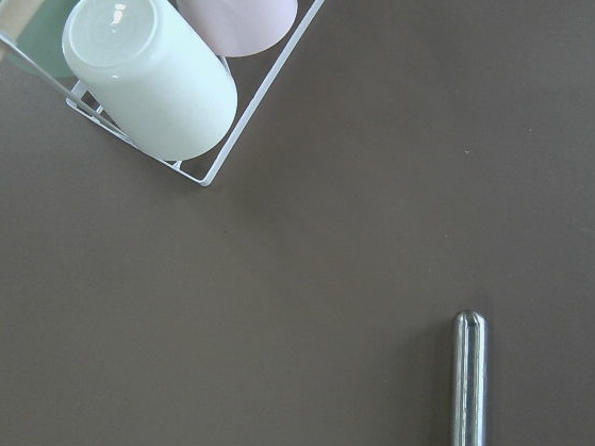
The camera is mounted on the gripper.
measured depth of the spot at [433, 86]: 39 cm
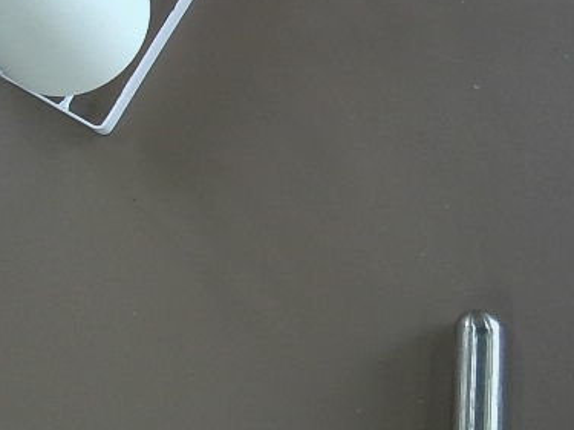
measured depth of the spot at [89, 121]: 39 cm
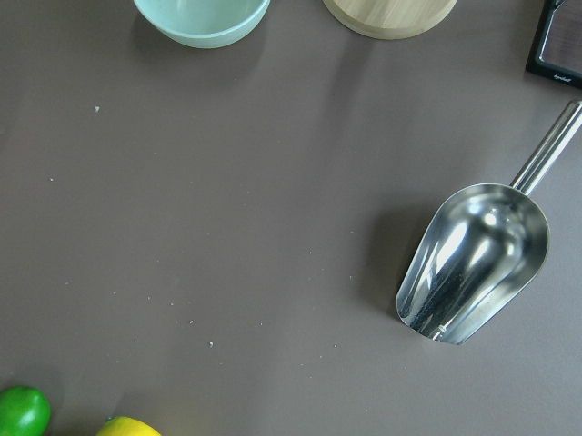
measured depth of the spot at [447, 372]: 38 cm
